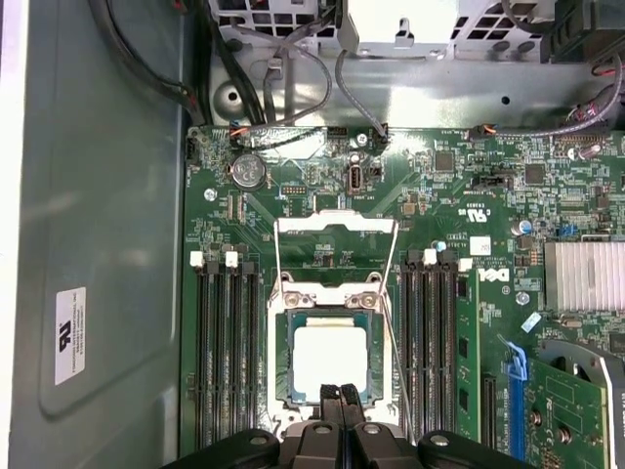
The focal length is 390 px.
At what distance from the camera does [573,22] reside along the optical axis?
180mm

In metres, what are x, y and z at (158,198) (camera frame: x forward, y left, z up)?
(0.207, 0.082, 0.022)

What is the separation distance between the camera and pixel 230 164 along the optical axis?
9.30 inches

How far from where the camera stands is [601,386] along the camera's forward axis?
0.560 ft

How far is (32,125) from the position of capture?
0.111m

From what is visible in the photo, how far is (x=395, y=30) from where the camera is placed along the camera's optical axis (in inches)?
6.45

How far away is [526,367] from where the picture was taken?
22.3cm

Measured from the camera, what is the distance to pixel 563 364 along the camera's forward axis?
0.650 ft

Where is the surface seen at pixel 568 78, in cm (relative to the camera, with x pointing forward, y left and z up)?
(26.0, -17.5, 10.9)

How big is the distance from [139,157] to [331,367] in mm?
154

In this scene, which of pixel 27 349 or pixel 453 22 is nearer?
pixel 27 349

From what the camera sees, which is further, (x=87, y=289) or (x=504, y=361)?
(x=504, y=361)

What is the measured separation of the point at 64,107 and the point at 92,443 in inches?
4.78

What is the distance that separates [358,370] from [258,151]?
146mm

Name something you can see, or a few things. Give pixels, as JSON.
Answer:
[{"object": "cpu cover", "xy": [337, 217]}]

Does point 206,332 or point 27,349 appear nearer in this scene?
point 27,349

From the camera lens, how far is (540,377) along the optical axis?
20.9 cm

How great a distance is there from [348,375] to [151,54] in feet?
0.670
